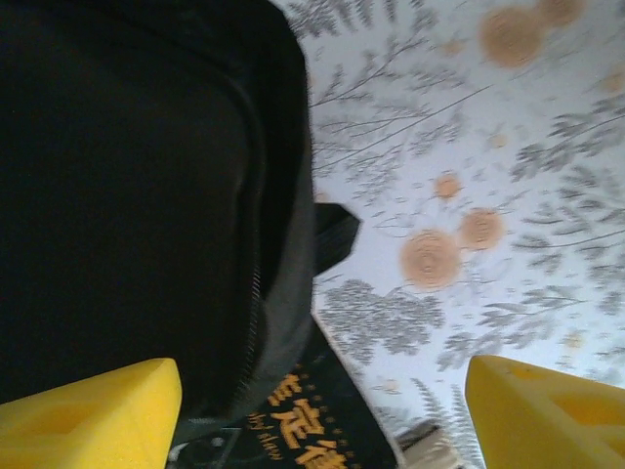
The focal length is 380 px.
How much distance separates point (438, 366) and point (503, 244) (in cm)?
9.7

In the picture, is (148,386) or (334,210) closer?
(148,386)

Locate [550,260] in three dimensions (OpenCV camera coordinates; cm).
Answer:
(16.3, 1.8, 26.2)

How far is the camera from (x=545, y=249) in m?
0.26

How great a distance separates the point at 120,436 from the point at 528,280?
0.878 feet

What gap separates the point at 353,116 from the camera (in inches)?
11.01

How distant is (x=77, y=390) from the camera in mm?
75

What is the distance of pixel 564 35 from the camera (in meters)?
0.27

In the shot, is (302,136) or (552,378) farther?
(302,136)

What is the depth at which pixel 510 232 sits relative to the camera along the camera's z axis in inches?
10.47

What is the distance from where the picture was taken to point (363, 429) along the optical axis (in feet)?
0.82

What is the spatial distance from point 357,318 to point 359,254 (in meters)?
0.04

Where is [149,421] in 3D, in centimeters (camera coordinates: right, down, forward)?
(-3.5, 3.9, 7.9)

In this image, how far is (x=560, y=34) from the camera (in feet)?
0.89

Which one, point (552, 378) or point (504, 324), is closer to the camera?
point (552, 378)

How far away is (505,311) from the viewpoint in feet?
0.86

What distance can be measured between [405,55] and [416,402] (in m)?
0.25
